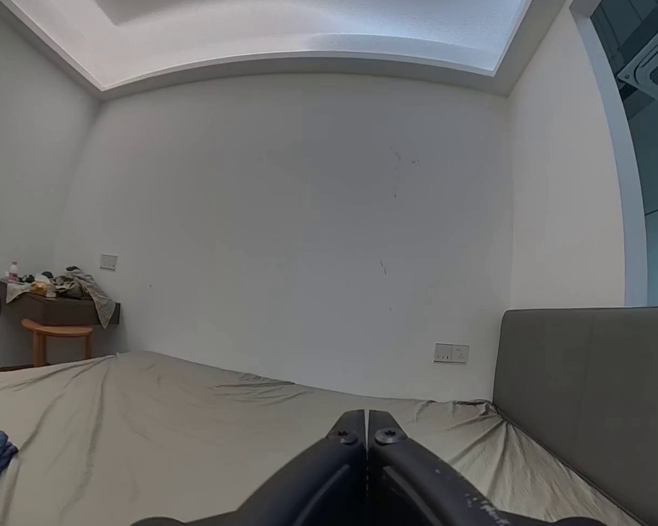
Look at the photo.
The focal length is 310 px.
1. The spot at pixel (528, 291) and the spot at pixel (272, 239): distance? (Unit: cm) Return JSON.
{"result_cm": 132}
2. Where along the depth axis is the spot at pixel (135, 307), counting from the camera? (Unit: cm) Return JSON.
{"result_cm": 171}
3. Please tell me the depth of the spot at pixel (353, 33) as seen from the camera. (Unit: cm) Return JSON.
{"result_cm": 174}
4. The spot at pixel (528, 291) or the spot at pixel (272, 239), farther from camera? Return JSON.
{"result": "spot at pixel (272, 239)"}
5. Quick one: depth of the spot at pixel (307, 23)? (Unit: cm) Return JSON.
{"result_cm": 174}
